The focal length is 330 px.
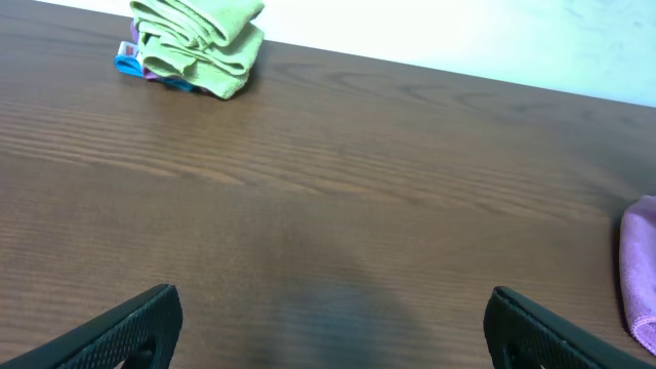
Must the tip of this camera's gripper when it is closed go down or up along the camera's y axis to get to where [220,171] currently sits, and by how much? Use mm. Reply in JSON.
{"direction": "up", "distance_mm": 47}

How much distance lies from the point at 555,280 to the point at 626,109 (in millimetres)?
551

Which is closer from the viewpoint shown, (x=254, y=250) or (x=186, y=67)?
(x=254, y=250)

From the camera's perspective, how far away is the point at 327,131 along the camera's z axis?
15.86 inches

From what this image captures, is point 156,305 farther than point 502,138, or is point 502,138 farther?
point 502,138

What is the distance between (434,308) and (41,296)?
0.273m

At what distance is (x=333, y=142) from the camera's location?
0.389 m

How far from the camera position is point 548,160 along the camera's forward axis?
44.8 centimetres

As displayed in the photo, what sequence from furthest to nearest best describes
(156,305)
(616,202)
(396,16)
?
(396,16) > (616,202) > (156,305)

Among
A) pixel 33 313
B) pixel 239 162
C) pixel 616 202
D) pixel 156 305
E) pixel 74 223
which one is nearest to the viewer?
pixel 156 305

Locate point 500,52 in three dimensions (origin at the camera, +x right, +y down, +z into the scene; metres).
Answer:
(0.311, -0.242, 0.604)

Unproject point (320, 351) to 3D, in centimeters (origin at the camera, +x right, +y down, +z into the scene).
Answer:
(-0.7, 11.0, 22.0)

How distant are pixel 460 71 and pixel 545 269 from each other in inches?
17.05

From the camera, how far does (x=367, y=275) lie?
0.269 meters

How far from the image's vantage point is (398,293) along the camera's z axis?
26.2 cm

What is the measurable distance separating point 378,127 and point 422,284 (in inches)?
8.77

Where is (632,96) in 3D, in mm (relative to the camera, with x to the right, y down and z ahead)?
(610, -178, 665)

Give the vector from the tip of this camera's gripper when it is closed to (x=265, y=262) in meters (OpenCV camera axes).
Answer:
(-0.050, 0.027, 0.165)

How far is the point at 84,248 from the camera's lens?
0.793 ft

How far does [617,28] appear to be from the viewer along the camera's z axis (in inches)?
22.92

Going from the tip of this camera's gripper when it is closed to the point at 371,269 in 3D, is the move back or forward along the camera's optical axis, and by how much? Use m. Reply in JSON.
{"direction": "forward", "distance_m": 0.179}

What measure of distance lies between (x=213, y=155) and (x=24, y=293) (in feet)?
0.588

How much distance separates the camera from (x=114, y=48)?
456mm

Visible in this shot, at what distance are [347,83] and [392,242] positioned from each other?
29.2 centimetres

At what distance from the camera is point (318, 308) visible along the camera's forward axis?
0.241 metres

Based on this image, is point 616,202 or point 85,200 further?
point 616,202

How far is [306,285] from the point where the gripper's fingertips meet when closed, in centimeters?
16.4
